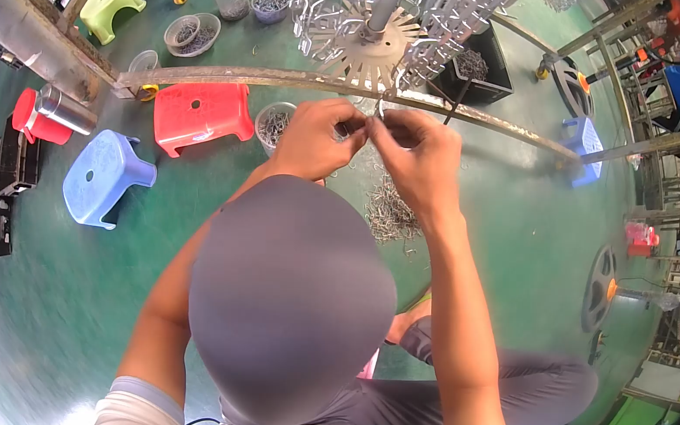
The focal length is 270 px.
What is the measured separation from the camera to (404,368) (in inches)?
26.60

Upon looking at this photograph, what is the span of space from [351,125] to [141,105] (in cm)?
66.0

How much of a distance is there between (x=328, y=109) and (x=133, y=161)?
0.51 m

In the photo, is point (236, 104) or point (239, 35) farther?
point (239, 35)

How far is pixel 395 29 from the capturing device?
0.35m

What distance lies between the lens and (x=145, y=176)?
1.771 ft

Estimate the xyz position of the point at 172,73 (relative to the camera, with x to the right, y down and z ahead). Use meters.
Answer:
(-0.368, -0.309, 0.450)

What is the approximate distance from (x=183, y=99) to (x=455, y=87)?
2.405ft

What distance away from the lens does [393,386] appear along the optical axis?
0.40 metres

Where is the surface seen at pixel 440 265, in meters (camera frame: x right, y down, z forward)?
(0.111, 0.059, 0.277)

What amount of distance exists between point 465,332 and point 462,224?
0.13m

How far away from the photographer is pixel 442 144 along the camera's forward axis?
240mm

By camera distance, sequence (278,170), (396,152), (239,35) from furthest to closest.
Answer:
1. (239,35)
2. (278,170)
3. (396,152)

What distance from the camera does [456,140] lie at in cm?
24.8

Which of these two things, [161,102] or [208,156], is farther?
[208,156]

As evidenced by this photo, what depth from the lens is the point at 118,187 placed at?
45.9cm

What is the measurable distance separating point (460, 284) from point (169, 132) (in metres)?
0.64

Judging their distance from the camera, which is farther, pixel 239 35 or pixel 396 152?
pixel 239 35

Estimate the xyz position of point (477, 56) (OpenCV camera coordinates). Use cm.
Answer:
(48.0, -52.9, 71.6)

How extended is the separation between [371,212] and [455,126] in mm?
397

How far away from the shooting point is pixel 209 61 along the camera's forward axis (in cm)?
62.6

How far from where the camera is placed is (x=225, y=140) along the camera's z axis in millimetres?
664

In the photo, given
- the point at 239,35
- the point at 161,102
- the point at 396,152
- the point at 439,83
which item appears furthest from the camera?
the point at 439,83
